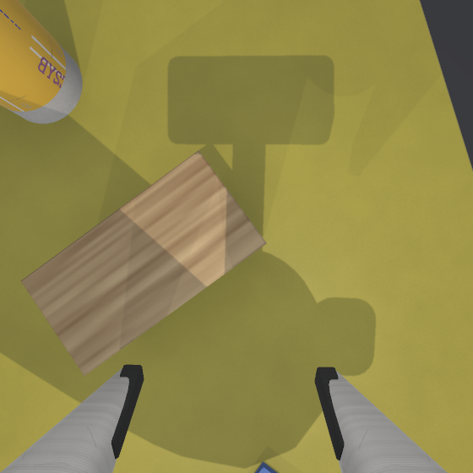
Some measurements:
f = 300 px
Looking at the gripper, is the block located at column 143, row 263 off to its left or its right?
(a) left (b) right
a
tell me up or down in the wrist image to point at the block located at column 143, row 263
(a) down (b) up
b
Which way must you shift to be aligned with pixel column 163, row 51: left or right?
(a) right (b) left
b
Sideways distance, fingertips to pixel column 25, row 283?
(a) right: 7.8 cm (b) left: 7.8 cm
b
